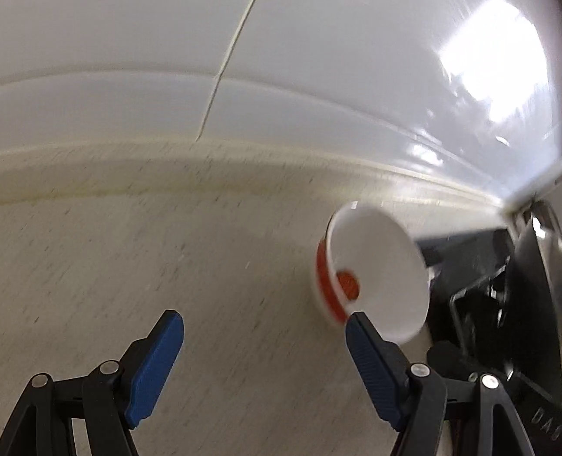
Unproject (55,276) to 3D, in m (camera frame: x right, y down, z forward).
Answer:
(-0.142, 0.029, 0.123)

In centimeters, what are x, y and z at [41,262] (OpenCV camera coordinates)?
(-15.5, 2.1, 12.1)

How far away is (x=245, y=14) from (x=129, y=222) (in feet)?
0.496

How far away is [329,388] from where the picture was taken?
0.173 meters

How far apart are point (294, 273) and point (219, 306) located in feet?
0.223

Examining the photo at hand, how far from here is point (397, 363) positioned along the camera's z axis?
7.3 centimetres

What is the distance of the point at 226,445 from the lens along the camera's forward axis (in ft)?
0.399

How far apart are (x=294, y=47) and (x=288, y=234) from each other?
14.7 centimetres

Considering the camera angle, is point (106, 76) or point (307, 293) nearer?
point (106, 76)

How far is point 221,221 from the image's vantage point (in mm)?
203

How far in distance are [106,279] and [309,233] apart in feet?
0.556

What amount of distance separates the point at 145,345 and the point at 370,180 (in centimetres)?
26.6

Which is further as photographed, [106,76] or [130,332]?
[130,332]

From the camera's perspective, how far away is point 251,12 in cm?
10.0

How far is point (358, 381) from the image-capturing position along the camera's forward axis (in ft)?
0.610

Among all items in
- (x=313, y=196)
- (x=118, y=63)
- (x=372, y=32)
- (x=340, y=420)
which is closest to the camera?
(x=118, y=63)

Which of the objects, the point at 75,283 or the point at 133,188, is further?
the point at 133,188

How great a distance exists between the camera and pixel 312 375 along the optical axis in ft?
0.566

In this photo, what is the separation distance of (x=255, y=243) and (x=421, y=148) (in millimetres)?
218

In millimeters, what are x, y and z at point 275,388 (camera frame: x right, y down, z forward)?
(-3, 108, 156)

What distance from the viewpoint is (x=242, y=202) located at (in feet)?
0.727

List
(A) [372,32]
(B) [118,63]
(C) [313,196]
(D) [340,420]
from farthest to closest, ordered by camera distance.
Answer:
1. (C) [313,196]
2. (D) [340,420]
3. (A) [372,32]
4. (B) [118,63]

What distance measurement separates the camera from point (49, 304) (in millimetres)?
113
